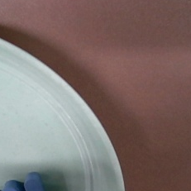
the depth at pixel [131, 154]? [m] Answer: 0.189 m or so.
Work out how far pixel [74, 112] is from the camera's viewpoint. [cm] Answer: Roughly 16.8 cm from the viewpoint.
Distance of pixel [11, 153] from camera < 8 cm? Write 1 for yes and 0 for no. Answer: 0
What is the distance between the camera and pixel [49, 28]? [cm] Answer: The camera is 16.8 cm from pixel [49, 28].
